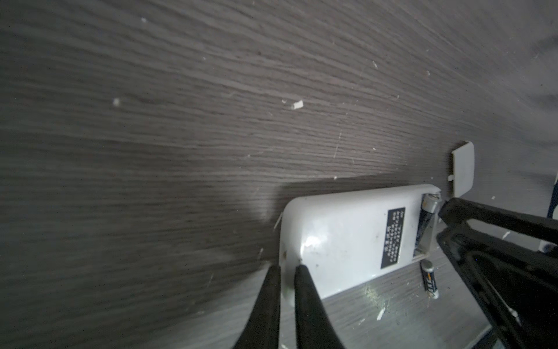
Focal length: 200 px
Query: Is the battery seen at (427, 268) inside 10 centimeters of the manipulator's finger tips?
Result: No
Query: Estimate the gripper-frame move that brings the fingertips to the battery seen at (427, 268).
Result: Right by 13.4 centimeters; down by 7.4 centimeters; forward by 6.0 centimeters
